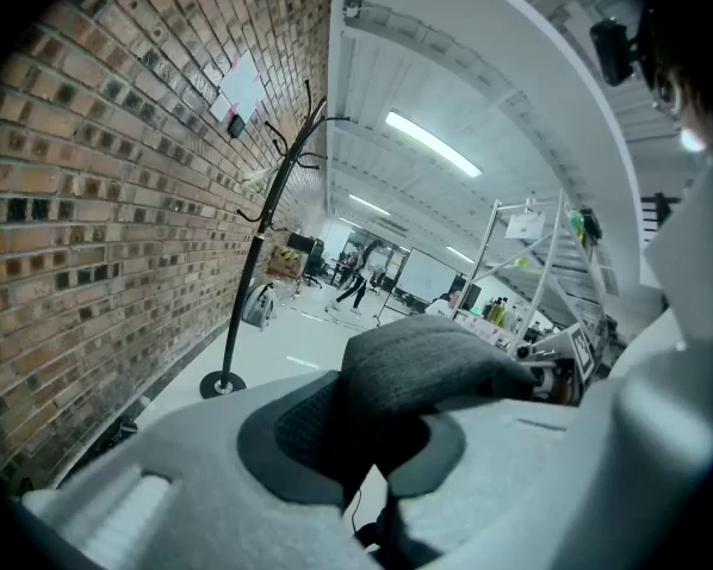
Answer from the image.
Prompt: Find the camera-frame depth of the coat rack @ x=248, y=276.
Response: 0.78 m

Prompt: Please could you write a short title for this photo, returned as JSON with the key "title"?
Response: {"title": "Wide-Angle View of a Workspace with a Brick Wall"}

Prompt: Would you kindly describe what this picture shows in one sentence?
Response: A tilted fisheye view shows a bright indoor workspace with a brick wall on the left, a black coat stand, a metal-framed shelf on the right, and a person on foot in the background, with grey gripper parts in the foreground.

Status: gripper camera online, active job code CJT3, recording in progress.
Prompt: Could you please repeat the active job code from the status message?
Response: CJT3

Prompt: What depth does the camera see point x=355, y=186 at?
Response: 4.11 m

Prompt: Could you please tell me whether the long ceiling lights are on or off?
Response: The long ceiling lights are on.

